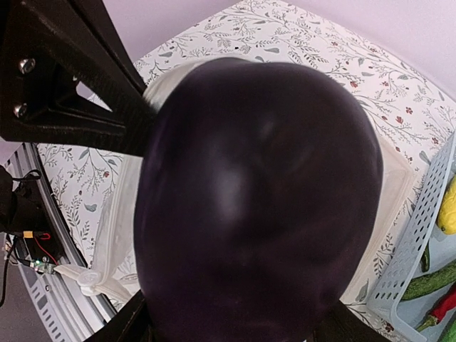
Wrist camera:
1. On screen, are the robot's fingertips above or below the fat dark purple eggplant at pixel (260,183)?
In the image, the robot's fingertips are below the fat dark purple eggplant at pixel (260,183).
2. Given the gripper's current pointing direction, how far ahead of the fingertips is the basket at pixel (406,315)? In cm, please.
The approach depth from the fingertips to the basket at pixel (406,315) is about 5.4 cm.
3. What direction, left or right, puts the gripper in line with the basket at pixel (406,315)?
To grasp the basket at pixel (406,315), the jaws have to slide right.
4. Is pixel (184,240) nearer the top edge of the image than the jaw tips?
Yes.
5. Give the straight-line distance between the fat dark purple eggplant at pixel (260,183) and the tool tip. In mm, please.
The fat dark purple eggplant at pixel (260,183) sits 64 mm from the gripper's fingertips.
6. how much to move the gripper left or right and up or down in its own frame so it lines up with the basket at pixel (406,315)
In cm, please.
To center the basket at pixel (406,315) on the tool axis, the gripper moves 23.1 cm to the right and 17.9 cm down.
